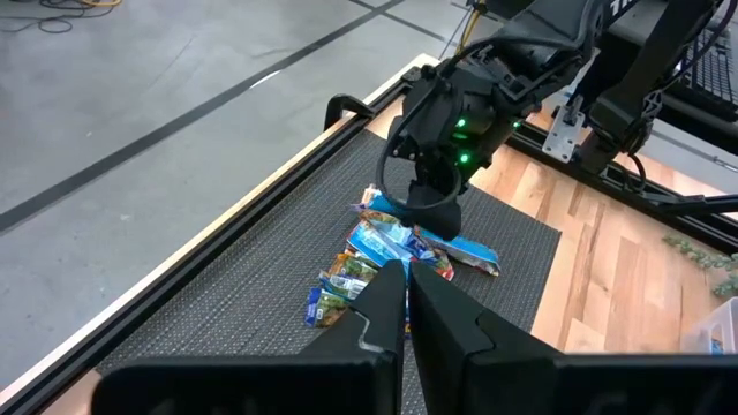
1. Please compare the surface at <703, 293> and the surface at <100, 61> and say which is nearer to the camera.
the surface at <703, 293>
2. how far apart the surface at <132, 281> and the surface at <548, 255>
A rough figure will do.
1.3m
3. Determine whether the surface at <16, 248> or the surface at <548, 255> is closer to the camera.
the surface at <548, 255>
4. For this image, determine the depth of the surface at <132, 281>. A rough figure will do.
1.2m
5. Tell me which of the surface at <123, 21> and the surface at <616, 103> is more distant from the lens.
the surface at <123, 21>
